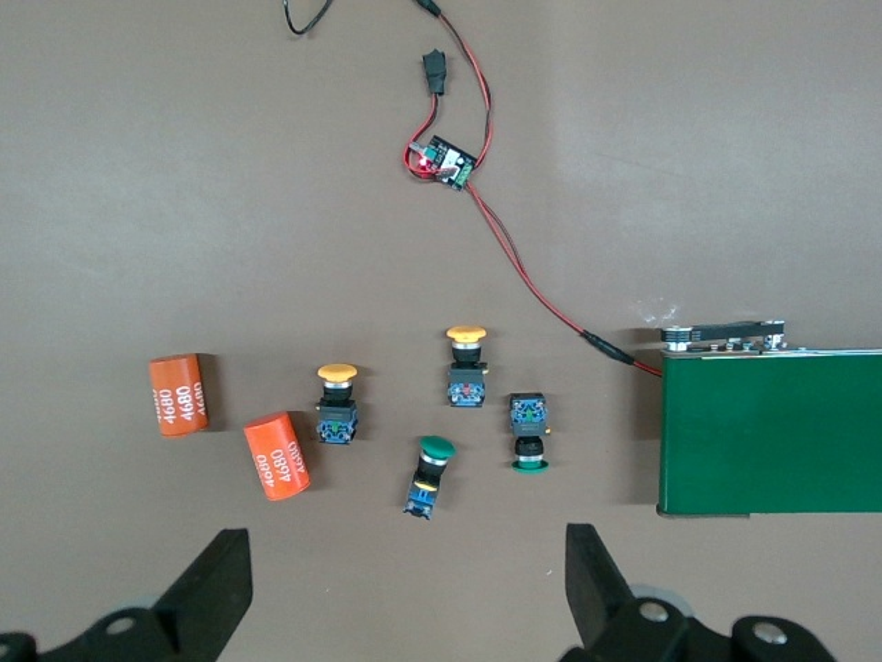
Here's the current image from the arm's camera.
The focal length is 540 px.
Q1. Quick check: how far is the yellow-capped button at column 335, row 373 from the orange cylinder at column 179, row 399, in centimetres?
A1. 16.0 cm.

